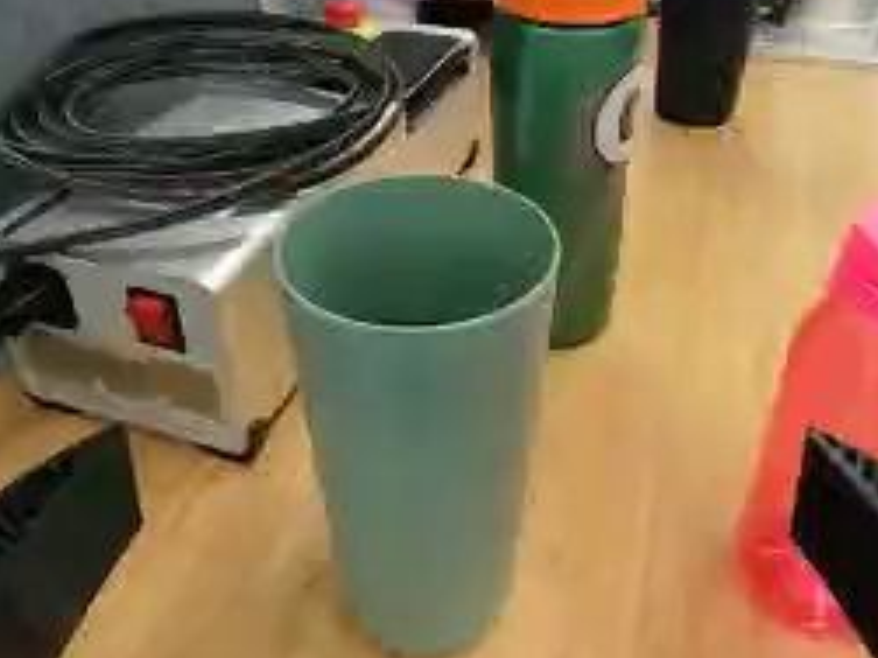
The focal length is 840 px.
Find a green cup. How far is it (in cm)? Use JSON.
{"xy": [421, 439], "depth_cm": 24.4}
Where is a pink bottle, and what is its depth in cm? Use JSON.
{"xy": [872, 400], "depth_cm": 26.7}
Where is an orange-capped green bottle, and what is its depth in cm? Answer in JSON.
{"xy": [571, 155], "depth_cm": 40.1}
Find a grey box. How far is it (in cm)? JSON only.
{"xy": [236, 327], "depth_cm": 36.3}
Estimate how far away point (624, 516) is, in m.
0.375
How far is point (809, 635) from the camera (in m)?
0.325
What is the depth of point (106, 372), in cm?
39.9
